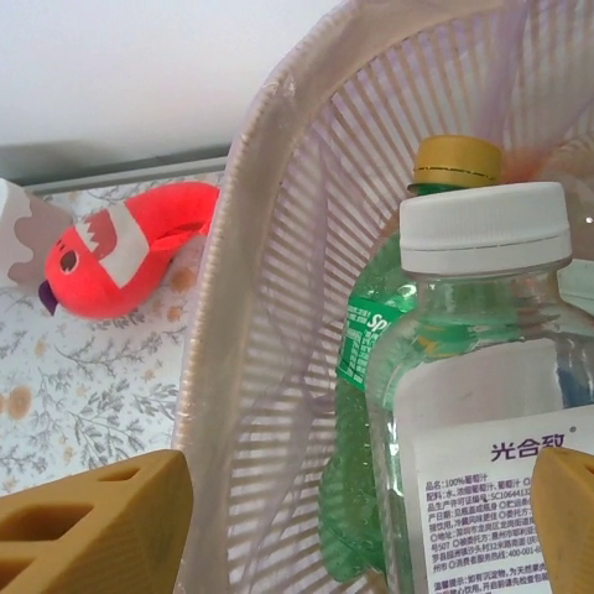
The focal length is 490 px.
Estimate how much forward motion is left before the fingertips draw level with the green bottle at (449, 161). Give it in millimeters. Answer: Counting only the direction the gripper points, the green bottle at (449, 161) is ahead of the jaw tips by 87mm.
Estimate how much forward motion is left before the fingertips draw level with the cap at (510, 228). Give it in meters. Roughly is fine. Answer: The forward distance from the fingertips along the approach axis to the cap at (510, 228) is 0.05m.
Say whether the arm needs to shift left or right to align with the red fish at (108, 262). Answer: Horizontally, the red fish at (108, 262) is offset from the gripper to the left.
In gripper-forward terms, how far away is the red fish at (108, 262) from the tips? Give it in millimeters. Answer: The approach depth from the fingertips to the red fish at (108, 262) is about 364mm.
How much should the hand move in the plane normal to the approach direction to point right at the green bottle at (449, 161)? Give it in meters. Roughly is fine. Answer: The alignment correction needed for the green bottle at (449, 161) in the gripper frame is 0.03m right and 0.04m up.
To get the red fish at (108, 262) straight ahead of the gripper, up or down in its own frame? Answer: To aim directly at the red fish at (108, 262), the end effector must shift, in its own frame, down.
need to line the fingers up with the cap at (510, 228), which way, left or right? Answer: With respect to the fingers, the cap at (510, 228) is located on the right.
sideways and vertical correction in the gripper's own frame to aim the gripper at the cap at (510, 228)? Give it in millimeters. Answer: To center the cap at (510, 228) on the tool axis, the gripper moves 39mm right and 31mm up.
